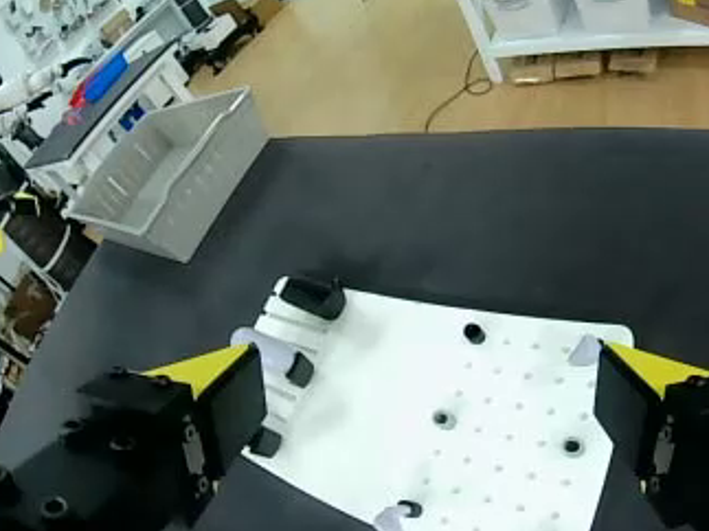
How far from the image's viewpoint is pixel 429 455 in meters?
0.27

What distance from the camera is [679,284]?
0.776 feet

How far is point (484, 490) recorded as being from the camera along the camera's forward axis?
0.24 meters

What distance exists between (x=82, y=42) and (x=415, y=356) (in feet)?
15.48

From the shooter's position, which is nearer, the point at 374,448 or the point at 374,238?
the point at 374,448

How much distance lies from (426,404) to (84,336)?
53.6 centimetres

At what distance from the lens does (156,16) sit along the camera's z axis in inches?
139.87

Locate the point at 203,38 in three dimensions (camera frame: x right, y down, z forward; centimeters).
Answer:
(-136.8, -183.8, 347.0)

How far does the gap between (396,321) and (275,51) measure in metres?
3.30

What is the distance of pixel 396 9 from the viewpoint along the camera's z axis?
8.481 ft

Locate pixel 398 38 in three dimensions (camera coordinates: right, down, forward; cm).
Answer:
(20.9, -123.2, 231.2)

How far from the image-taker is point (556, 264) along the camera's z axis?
0.30 metres

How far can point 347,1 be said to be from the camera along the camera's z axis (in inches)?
121.59

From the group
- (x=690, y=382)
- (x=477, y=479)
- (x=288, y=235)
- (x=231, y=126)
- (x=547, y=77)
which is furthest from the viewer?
(x=547, y=77)

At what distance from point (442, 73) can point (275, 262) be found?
172.8 centimetres

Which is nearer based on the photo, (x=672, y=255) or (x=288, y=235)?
(x=672, y=255)

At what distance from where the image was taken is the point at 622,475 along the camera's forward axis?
202mm

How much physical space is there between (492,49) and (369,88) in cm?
72.8

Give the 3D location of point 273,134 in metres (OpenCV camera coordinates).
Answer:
(-0.441, -0.667, 2.355)

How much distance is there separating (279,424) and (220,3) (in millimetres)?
4198

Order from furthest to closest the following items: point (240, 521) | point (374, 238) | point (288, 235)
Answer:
point (288, 235), point (374, 238), point (240, 521)

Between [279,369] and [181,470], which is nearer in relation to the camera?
[181,470]

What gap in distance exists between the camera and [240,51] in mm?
3622
